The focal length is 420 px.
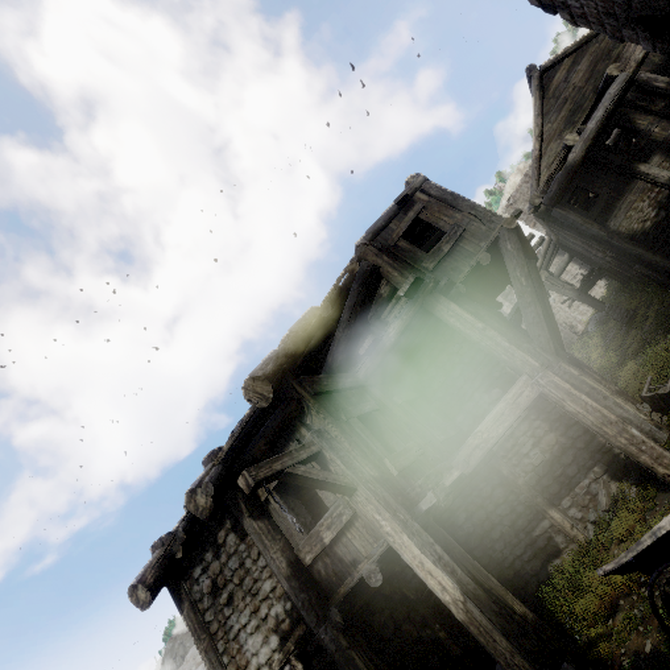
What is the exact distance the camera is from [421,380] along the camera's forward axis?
11.0 m

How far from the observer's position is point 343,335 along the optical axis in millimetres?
9500

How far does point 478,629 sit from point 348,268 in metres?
6.63

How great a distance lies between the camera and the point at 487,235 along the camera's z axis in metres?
10.4

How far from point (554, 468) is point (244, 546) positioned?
6726 millimetres

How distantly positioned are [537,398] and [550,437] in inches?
34.3

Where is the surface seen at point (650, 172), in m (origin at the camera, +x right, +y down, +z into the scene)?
(11.08, -5.71, 14.67)

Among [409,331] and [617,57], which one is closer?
[409,331]

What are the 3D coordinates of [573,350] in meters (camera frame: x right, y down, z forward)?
(18.28, 1.14, 32.28)

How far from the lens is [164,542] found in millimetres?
8817

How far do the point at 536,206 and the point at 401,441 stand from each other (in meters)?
11.7

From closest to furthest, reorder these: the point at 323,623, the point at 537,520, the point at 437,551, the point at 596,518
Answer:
the point at 437,551
the point at 323,623
the point at 596,518
the point at 537,520

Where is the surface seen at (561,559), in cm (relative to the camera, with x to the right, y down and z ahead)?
(493, 488, 921)

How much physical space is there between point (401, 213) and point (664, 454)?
312 inches

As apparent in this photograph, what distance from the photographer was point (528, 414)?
9.66 metres

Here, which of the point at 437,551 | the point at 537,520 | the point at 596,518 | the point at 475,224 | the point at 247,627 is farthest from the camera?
the point at 475,224

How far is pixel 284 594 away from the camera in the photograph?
710 centimetres

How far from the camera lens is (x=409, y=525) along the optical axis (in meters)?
4.96

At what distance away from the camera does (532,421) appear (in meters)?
9.60

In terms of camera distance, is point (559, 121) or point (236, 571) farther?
point (559, 121)

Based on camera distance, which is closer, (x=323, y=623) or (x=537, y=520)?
(x=323, y=623)

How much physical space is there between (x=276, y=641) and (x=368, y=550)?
2.45 metres

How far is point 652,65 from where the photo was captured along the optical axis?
1487 cm
